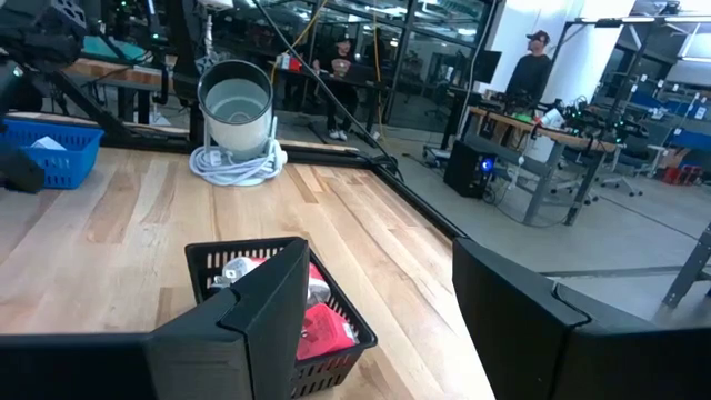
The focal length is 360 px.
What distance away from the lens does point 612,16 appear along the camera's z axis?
342.6 centimetres

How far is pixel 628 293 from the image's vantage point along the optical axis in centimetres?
224.0

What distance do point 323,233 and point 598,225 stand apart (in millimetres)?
3685

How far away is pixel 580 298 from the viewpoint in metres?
0.067

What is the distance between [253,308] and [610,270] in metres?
3.057

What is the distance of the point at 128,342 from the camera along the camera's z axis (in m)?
0.035

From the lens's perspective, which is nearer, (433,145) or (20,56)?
(20,56)

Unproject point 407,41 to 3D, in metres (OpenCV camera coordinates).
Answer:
(0.572, -1.717, 3.904)

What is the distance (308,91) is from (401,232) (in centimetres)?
376.1

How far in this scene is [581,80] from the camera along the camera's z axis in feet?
11.330

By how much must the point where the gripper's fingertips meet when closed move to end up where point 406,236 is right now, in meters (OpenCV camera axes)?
(0.070, 0.037, 0.453)

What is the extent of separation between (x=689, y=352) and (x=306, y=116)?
4.409m

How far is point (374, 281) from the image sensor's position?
0.426 meters

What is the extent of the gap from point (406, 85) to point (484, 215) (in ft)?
6.452

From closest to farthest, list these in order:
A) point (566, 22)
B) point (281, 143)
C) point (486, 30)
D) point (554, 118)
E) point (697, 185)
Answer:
point (281, 143)
point (554, 118)
point (566, 22)
point (486, 30)
point (697, 185)

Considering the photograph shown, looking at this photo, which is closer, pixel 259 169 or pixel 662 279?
pixel 259 169

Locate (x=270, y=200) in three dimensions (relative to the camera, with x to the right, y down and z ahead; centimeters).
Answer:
(-13.4, 0.1, 57.7)

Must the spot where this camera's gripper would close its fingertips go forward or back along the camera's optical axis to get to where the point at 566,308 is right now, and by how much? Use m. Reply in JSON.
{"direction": "back", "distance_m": 0.046}

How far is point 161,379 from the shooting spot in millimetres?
39

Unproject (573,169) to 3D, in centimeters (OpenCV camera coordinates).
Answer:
(207.2, -28.9, 338.6)

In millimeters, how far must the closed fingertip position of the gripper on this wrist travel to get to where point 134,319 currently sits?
284

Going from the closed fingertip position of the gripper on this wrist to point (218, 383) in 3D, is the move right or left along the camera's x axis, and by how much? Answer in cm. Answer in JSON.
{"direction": "left", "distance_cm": 3.0}

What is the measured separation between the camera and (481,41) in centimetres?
394.9

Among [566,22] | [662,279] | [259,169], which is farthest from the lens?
[566,22]

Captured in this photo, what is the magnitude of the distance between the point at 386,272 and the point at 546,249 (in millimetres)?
2566

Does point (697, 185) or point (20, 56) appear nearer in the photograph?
point (20, 56)

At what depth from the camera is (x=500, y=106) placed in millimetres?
3351
